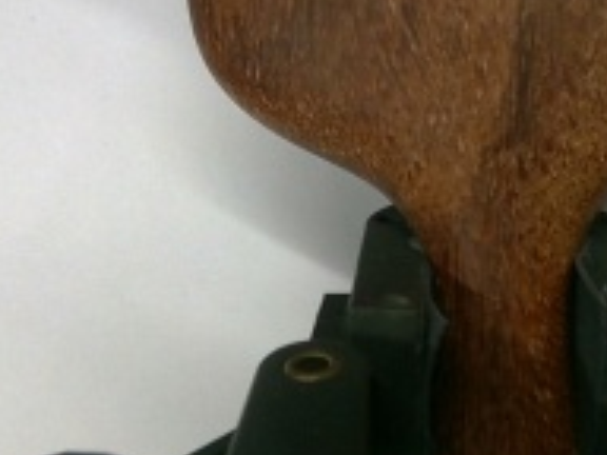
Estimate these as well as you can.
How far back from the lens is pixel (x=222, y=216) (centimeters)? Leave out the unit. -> 12.1
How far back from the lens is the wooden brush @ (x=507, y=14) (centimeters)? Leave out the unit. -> 6.1
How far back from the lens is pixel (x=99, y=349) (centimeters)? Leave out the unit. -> 12.3
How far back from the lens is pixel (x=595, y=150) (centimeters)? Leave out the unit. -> 6.2
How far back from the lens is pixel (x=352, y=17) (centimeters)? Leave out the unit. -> 6.7
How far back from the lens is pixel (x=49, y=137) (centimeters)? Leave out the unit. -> 13.1
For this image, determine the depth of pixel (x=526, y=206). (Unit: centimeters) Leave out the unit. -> 6.4
